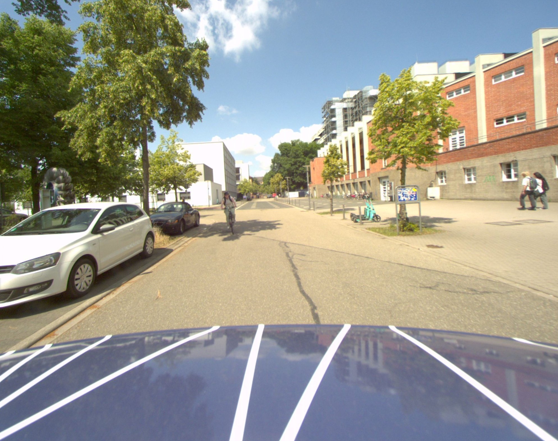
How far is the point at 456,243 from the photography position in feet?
24.9

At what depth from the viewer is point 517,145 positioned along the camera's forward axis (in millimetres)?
16258

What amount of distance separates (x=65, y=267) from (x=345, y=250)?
6.37m

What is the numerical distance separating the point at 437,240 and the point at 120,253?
8.50 meters

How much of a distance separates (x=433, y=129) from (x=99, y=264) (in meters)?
9.82

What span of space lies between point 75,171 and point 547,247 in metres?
19.4

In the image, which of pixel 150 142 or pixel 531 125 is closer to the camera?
pixel 150 142

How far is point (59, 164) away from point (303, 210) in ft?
61.3

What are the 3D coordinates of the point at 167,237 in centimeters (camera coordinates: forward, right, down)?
(1015, -455, 68)

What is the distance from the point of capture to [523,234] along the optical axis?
8.31 meters

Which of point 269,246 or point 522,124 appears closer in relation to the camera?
point 269,246

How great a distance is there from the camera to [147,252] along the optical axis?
6.28 metres

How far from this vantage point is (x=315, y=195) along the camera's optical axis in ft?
198

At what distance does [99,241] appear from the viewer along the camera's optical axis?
426 centimetres

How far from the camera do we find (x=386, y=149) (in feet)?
29.9

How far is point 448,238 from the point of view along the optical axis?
8.36 metres

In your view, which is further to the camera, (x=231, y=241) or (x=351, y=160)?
(x=351, y=160)

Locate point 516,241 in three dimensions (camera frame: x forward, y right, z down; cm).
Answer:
(751, 643, 53)

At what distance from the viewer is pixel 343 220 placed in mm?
14652

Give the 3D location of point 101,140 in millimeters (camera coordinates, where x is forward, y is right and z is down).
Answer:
(6895, -5191, -2319)

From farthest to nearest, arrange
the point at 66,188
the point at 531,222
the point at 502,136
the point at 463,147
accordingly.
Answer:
1. the point at 463,147
2. the point at 502,136
3. the point at 66,188
4. the point at 531,222

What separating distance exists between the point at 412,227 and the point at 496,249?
3968 millimetres

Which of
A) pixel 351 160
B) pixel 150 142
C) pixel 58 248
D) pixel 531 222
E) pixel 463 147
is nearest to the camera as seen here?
pixel 58 248
